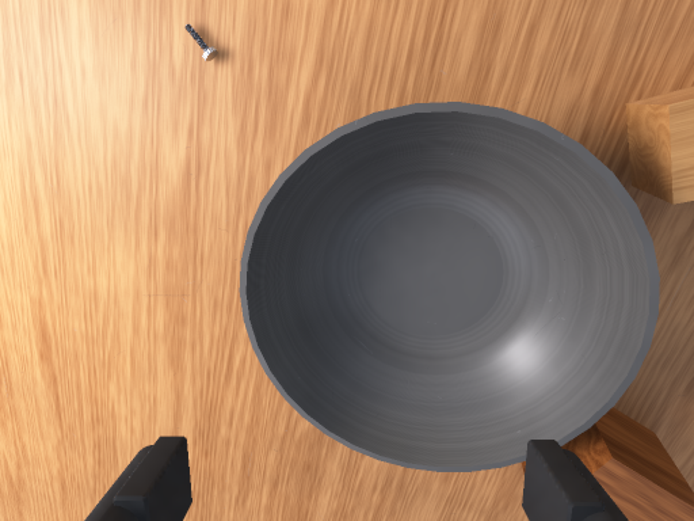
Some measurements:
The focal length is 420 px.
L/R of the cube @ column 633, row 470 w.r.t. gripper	right
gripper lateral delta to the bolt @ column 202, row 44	left: 6.9 cm
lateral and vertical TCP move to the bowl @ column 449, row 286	right: 4.6 cm, then up: 1.3 cm
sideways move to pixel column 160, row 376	left: 12.5 cm
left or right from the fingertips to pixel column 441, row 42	right
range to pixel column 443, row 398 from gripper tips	12.6 cm
